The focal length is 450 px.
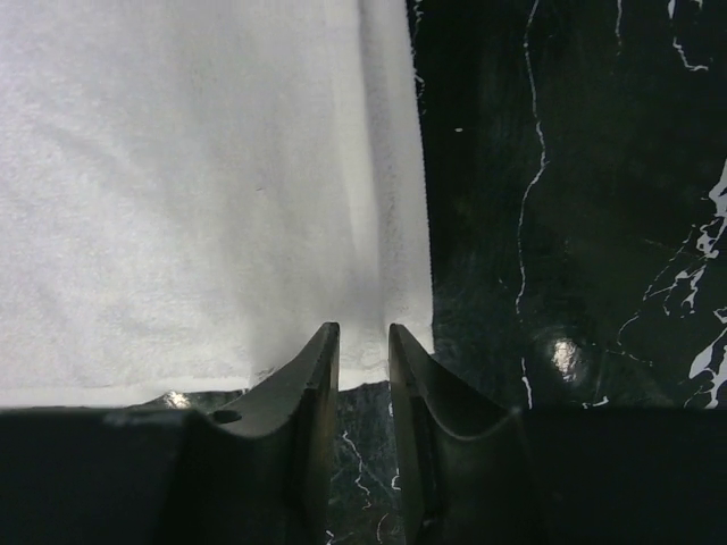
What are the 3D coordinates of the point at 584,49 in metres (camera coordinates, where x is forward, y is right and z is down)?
(0.119, 0.059, -0.062)

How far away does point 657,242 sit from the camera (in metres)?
0.15

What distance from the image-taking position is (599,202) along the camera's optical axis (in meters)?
0.14

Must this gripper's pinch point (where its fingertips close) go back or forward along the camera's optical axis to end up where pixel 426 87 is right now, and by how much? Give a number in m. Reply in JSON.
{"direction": "back", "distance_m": 0.024}

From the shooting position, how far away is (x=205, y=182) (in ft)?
0.46

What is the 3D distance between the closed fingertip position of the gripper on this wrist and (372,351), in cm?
2.6

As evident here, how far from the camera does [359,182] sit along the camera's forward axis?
14.0 centimetres

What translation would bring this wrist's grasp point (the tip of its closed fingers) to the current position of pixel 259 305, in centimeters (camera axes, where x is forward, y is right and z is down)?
(1.6, -3.8, -0.9)

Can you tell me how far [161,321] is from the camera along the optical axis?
169 mm

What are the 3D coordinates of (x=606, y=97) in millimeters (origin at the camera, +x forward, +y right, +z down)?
(125, 68, -51)

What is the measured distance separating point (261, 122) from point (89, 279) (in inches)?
3.50

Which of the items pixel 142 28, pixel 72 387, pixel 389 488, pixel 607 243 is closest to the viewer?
pixel 142 28

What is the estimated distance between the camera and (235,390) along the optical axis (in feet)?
0.61

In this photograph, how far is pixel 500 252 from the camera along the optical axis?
0.15 m

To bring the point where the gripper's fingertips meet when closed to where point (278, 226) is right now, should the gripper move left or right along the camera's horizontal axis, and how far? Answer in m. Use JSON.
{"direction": "left", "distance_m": 0.028}

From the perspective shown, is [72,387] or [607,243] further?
[72,387]

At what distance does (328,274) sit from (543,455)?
0.13 m

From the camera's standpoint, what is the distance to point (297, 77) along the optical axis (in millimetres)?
124

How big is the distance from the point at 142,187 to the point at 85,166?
0.02m

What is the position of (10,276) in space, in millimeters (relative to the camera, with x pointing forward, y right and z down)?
(159, -130, 0)

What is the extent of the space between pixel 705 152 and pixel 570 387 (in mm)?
99

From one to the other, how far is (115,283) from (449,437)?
0.15 metres

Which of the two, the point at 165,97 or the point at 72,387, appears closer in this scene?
the point at 165,97

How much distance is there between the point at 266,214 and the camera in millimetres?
146

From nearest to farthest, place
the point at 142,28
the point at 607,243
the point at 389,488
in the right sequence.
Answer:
1. the point at 142,28
2. the point at 607,243
3. the point at 389,488

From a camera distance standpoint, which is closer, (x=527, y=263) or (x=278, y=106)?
(x=278, y=106)

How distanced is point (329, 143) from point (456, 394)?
0.08 m
